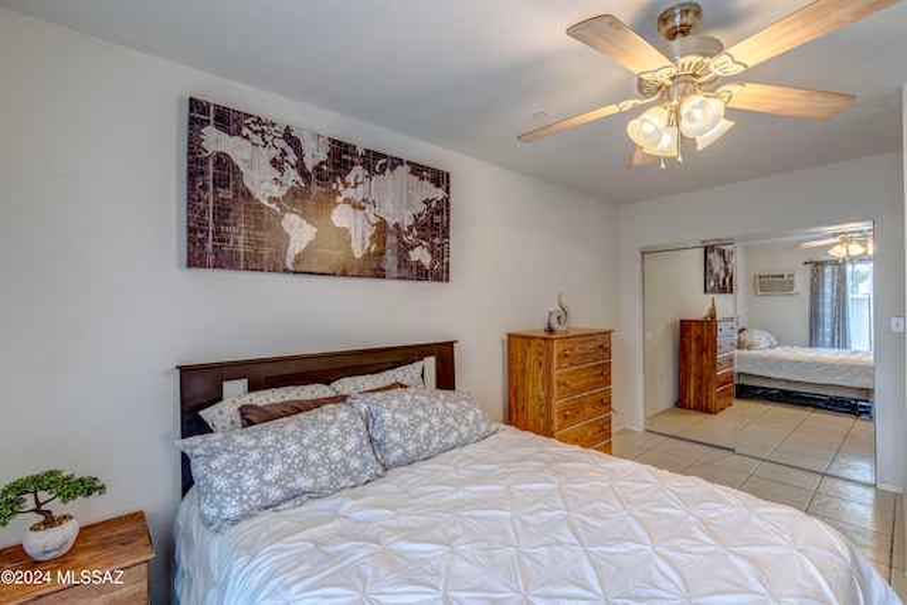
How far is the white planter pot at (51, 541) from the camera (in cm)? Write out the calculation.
Edge pixels: (22, 546), (79, 531)
Real span ~ 19.9 cm
Span in the image = sqrt((79 - 22)**2 + (546 - 531)**2) = 59 px
Focal length ~ 420 px
Depth = focal length * real span / span in the image = 420 * 19.9 / 59 = 141.7 cm
